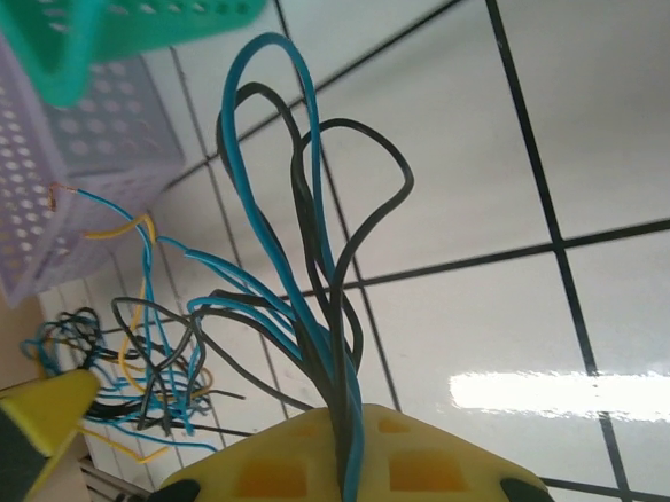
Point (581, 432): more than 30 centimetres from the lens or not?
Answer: nope
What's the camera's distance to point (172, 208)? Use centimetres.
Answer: 34.6 centimetres or so.
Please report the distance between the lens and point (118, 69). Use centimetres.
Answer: About 30.6 centimetres from the camera.
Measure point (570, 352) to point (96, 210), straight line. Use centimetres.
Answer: That's roughly 29.7 centimetres.
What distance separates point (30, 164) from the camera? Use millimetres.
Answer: The camera is 477 millimetres from point (30, 164).
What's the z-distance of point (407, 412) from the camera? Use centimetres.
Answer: Maybe 23.4 centimetres.
